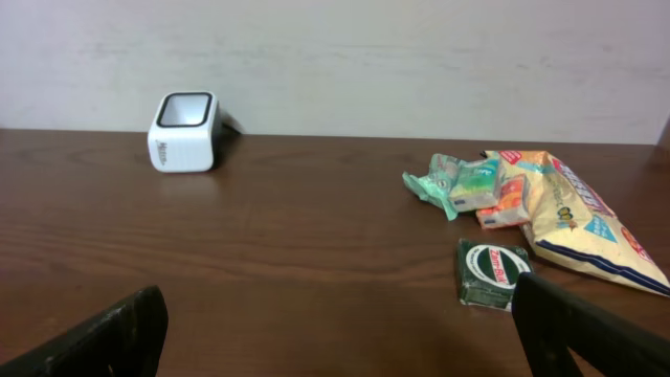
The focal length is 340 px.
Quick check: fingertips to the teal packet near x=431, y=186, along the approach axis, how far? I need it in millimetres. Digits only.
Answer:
315
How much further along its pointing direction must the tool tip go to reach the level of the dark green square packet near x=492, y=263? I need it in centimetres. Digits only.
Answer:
18.6
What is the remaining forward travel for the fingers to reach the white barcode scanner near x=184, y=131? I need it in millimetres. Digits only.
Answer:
386
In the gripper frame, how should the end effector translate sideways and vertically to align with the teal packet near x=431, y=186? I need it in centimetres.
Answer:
right by 12.2 and down by 10.5
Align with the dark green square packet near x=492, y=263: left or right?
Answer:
right
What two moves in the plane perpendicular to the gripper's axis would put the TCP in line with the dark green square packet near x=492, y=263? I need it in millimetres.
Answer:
right by 148 and down by 124
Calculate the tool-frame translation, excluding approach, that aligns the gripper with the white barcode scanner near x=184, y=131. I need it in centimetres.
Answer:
left by 20.7 and down by 5.4
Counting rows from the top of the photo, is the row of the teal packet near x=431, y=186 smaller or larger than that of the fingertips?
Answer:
smaller
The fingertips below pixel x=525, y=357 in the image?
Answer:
no
